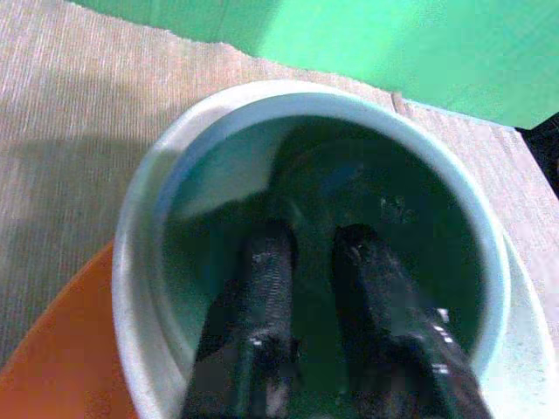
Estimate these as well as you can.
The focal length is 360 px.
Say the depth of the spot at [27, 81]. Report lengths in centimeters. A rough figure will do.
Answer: 17 cm
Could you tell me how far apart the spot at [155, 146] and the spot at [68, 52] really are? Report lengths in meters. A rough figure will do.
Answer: 0.13 m
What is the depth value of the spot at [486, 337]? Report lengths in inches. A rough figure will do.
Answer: 4 in
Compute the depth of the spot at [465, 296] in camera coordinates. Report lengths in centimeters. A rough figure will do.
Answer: 9 cm
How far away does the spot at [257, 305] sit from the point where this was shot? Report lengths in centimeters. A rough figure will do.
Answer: 6 cm
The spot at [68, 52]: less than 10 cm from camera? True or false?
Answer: False
